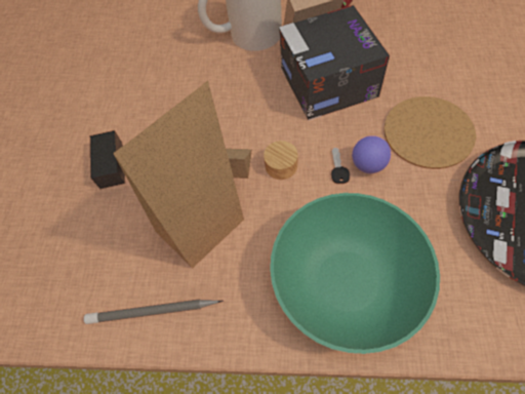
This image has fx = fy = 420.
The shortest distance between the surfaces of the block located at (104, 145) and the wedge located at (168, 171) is 7.0 cm.
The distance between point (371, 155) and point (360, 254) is 9.9 cm.
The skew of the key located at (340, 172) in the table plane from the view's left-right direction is 85 deg.
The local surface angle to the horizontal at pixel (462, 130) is 0 deg.
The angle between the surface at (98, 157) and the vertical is 90 deg.
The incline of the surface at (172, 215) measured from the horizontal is 90 deg.
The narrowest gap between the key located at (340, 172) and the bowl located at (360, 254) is 5.0 cm.
